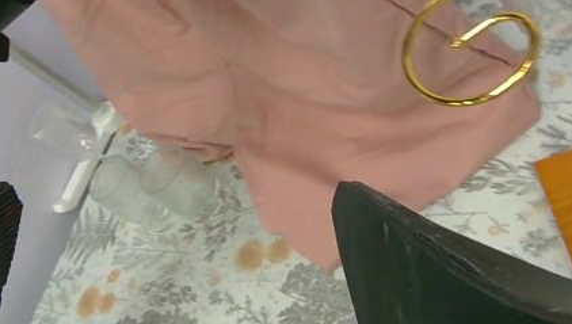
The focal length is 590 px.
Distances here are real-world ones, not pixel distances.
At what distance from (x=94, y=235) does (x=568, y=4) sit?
0.677 metres

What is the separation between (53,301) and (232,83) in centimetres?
45.6

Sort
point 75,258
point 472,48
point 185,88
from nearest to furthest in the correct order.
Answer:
point 472,48, point 185,88, point 75,258

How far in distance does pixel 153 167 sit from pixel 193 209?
7.6 centimetres

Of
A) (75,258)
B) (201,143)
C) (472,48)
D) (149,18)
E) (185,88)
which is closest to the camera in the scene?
(472,48)

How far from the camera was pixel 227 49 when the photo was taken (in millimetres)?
584

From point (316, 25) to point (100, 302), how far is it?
521 mm

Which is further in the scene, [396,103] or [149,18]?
[149,18]

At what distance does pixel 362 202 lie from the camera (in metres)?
0.137

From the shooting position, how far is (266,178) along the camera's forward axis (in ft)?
2.122

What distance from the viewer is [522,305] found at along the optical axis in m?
0.080

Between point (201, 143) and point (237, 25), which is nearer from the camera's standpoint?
point (237, 25)

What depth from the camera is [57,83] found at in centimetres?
90.7

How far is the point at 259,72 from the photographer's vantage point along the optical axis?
23.42 inches

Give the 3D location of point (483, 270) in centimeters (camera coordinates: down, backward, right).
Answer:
(1.6, -9.5, 2.9)

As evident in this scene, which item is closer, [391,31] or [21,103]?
[391,31]

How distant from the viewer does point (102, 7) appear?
0.651 m

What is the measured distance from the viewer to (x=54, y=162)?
3.074ft

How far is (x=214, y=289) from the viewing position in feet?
2.283

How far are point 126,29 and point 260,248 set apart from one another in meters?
0.300

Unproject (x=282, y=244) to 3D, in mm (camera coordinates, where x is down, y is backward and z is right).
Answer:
(92, -674, -7)

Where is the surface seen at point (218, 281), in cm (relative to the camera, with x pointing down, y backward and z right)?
(14.0, -69.8, -8.1)

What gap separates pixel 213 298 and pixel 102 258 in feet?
0.775
